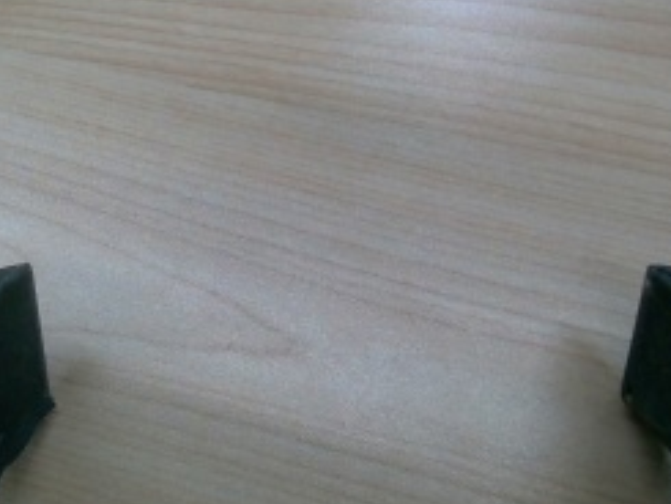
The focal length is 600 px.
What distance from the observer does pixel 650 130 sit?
0.420 ft

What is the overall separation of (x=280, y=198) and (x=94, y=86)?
0.050 metres

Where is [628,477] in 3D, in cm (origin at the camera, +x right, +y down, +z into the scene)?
(4.5, 3.5, 9.7)

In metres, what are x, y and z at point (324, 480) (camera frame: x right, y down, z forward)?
(-0.002, 0.035, 0.093)

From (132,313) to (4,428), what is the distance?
0.034 metres

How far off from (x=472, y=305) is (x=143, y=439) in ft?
0.197

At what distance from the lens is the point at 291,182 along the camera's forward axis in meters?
0.116

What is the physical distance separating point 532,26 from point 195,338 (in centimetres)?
10.3

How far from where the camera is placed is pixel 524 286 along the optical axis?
0.110 m

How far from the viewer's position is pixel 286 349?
10.1 centimetres

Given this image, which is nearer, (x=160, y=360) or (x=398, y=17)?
(x=160, y=360)

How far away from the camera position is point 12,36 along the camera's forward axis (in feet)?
0.423

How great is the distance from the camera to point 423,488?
93 millimetres

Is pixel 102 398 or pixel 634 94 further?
pixel 634 94

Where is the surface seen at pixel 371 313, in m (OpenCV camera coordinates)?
(0.006, 0.011, 0.105)

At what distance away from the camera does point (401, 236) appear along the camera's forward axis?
11.3 centimetres

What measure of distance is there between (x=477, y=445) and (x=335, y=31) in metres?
0.092

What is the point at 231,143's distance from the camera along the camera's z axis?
0.120 metres

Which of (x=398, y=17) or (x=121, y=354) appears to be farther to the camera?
(x=398, y=17)

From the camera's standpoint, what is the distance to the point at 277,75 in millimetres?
129

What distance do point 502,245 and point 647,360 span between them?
35 millimetres
